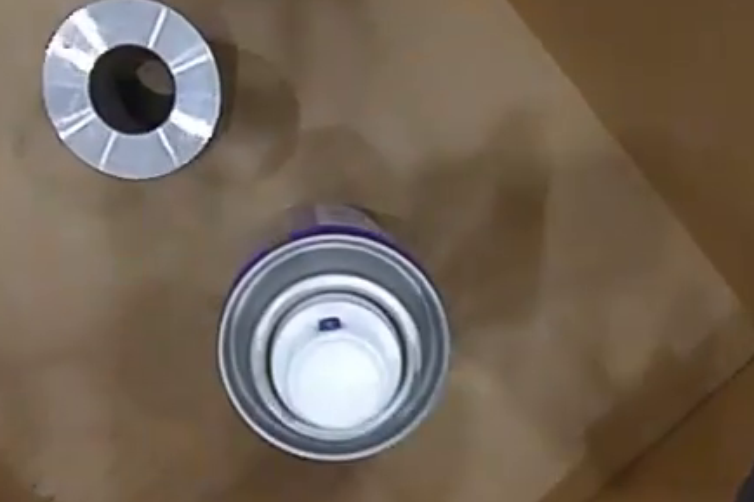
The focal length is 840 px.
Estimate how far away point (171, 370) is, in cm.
25.5
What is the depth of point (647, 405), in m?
0.273
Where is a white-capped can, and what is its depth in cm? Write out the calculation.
Location: (330, 323)
Edge pixels: (252, 428), (415, 259)
Span in pixels = sqrt((415 - 252)^2 + (428 - 259)^2) = 235 px
Actual span ≈ 4.2 cm
Distance = focal length * actual span / span in pixels = 840 * 4.2 / 235 = 15.0 cm
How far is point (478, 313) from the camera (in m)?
0.260
